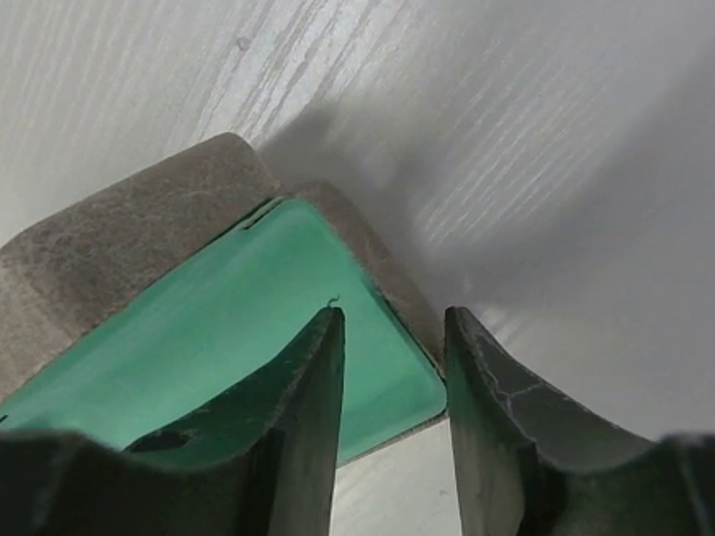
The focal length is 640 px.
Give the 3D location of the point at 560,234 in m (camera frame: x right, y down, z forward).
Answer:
(0.047, -0.008, 0.145)

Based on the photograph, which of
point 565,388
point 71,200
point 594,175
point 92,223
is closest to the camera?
point 92,223

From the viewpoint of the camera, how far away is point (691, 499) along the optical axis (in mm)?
32

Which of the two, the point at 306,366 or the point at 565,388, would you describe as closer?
the point at 306,366

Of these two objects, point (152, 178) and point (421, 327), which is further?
point (421, 327)

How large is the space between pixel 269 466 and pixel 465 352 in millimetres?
53

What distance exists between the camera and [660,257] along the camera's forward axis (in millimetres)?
138

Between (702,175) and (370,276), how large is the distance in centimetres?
7.7

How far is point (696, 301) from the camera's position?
13.9 cm

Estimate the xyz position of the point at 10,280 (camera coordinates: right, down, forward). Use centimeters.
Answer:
(-4.8, 0.2, 9.2)

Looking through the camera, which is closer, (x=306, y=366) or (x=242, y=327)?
(x=306, y=366)

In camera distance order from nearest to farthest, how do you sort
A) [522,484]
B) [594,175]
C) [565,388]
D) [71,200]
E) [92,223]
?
[522,484], [92,223], [594,175], [565,388], [71,200]

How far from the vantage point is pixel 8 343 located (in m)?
0.096

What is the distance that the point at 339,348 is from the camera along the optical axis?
0.133m

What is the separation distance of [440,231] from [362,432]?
0.059m

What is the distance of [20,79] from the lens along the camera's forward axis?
183 mm

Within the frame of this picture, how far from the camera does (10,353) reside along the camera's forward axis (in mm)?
97

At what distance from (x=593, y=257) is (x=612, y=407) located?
1.60 inches

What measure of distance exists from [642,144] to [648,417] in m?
0.068

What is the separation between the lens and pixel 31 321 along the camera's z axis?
9.3 cm

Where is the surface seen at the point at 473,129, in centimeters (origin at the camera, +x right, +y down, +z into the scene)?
(2.6, -3.1, 14.3)

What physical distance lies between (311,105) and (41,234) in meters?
0.078

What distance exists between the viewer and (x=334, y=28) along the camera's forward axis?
0.145m
